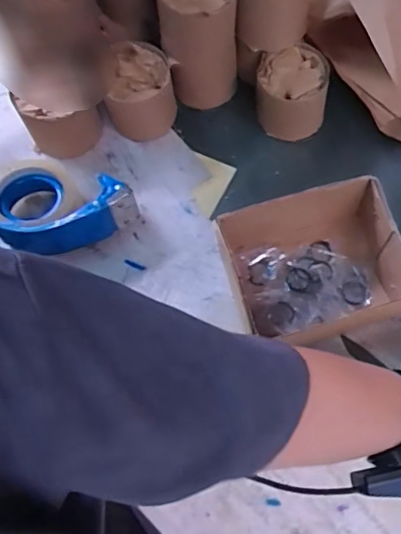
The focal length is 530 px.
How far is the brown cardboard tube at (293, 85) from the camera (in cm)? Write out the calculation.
Edges: (297, 44), (296, 141)
Physical size ≈ 12.9 cm
Size in pixels = √((297 − 296)² + (141 − 44)²) = 97 px
Depth = focal length × physical size / size in pixels = 530 × 12.9 / 97 = 70.5 cm
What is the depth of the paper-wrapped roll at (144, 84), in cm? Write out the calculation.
Edges: (140, 41), (140, 141)
Physical size ≈ 13.2 cm
Size in pixels = 141 − 41 = 100 px
Depth = focal length × physical size / size in pixels = 530 × 13.2 / 100 = 70.0 cm
